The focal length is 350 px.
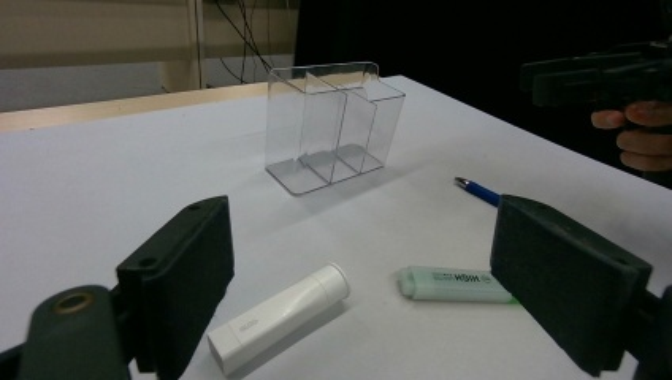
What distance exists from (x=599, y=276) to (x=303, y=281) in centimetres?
17.4

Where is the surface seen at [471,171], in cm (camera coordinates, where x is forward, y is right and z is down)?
(42.0, 16.6, -2.3)

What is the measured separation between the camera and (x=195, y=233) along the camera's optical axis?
0.071 metres

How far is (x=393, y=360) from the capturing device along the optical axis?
0.684 ft

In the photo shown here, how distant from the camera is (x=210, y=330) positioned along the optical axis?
0.674ft

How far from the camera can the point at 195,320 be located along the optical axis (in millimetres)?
72

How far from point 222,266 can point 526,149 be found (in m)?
0.518

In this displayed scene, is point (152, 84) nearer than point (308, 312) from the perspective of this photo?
No

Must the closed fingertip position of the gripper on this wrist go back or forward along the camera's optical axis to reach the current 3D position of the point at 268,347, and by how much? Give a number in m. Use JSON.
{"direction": "forward", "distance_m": 0.089}

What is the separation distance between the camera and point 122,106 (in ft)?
1.506

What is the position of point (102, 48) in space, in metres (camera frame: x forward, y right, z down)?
(1.366, -0.936, -0.570)

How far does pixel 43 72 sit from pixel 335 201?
2.253 metres

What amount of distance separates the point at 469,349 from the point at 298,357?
0.112m

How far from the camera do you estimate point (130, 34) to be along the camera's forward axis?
1.396 m

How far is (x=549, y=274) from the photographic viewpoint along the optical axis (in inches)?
3.05

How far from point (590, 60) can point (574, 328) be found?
1.021 ft

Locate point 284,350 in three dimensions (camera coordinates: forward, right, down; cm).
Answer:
(20.2, -3.0, 9.5)

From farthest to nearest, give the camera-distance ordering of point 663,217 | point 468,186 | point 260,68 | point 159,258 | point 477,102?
point 260,68 → point 477,102 → point 663,217 → point 468,186 → point 159,258

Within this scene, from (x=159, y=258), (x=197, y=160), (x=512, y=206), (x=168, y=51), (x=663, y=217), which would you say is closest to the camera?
(x=159, y=258)

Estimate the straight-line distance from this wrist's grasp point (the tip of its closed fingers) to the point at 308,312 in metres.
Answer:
0.119

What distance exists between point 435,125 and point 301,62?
51.59 inches

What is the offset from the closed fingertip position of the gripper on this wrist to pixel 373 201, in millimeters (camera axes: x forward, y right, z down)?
(225, 27, 4)

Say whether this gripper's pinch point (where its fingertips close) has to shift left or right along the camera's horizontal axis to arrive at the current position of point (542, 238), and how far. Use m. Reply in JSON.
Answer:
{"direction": "right", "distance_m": 0.038}

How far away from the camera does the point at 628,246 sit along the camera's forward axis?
0.347 m

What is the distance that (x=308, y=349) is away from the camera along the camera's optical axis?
0.674 feet

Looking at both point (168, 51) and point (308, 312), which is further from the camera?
point (168, 51)

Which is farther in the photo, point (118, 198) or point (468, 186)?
point (468, 186)
